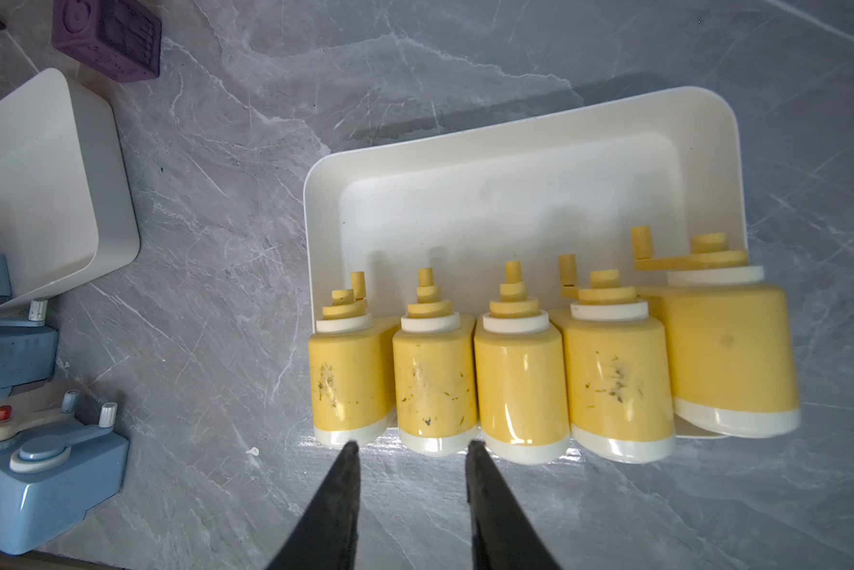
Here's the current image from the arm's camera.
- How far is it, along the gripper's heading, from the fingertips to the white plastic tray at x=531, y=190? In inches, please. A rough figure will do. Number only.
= 7
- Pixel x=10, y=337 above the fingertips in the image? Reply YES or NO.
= YES
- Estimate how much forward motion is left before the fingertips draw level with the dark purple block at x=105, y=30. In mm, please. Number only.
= 282
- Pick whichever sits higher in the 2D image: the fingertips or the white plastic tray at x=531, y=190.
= the white plastic tray at x=531, y=190
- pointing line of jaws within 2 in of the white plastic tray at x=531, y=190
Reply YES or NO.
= NO
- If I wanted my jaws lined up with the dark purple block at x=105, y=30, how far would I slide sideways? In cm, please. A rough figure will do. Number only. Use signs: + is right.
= -28
